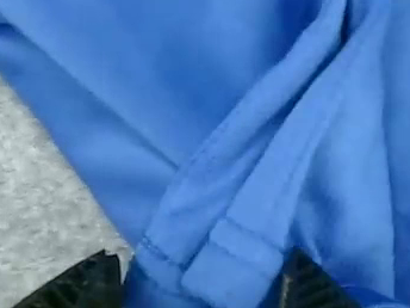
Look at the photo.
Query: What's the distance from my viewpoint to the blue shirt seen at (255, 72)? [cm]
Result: approx. 13.5 cm
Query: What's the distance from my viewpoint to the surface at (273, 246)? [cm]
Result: approx. 13.1 cm
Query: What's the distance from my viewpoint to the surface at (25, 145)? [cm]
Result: approx. 14.5 cm
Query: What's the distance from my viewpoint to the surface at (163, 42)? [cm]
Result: approx. 13.2 cm
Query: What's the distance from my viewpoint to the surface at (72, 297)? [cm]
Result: approx. 11.2 cm
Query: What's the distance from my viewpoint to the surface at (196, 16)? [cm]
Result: approx. 13.1 cm
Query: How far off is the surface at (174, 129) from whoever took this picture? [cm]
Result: approx. 13.2 cm
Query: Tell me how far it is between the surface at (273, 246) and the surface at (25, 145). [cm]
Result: approx. 7.1 cm
